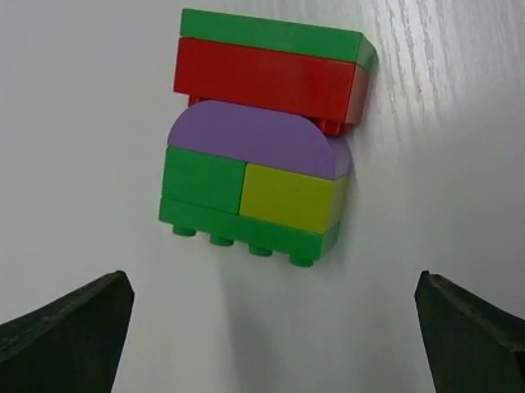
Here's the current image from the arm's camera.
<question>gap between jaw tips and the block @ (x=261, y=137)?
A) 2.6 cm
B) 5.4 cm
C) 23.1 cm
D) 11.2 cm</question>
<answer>B)</answer>
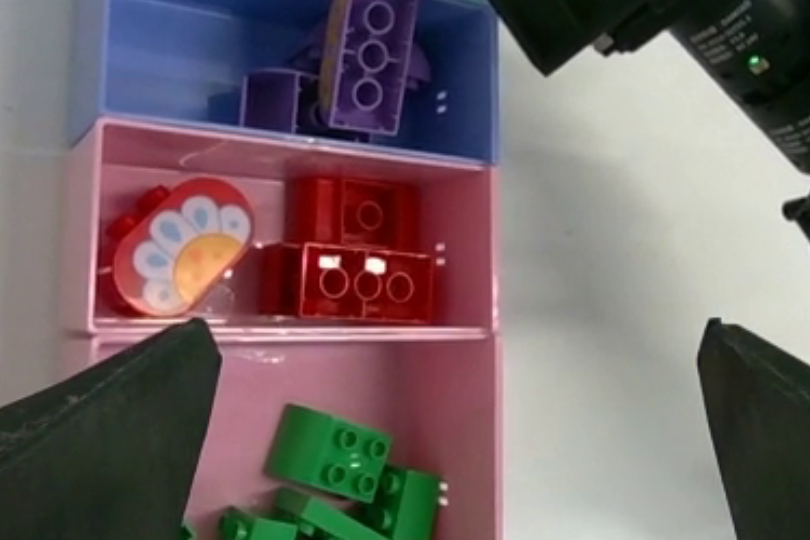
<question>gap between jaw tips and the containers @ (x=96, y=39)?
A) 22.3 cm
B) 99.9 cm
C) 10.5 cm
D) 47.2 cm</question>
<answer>A)</answer>
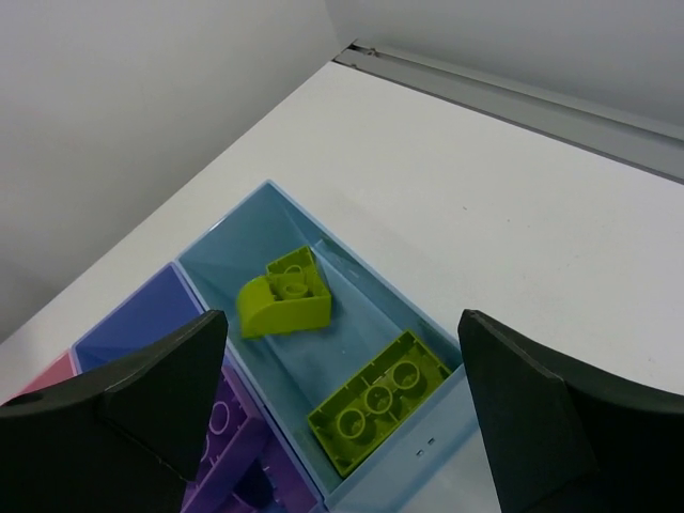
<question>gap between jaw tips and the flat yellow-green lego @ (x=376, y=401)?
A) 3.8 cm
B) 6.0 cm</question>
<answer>B)</answer>
